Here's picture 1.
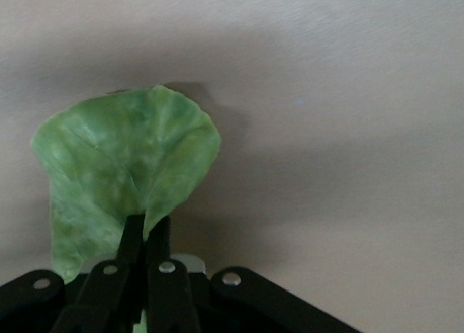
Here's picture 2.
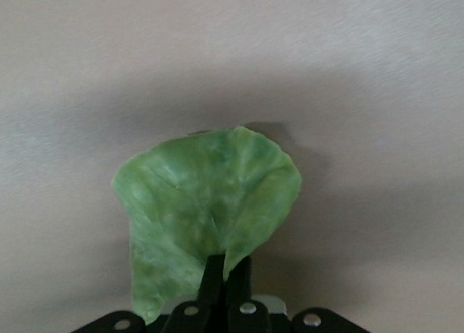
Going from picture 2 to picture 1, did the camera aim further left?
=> No.
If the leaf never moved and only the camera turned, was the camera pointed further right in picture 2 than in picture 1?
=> No.
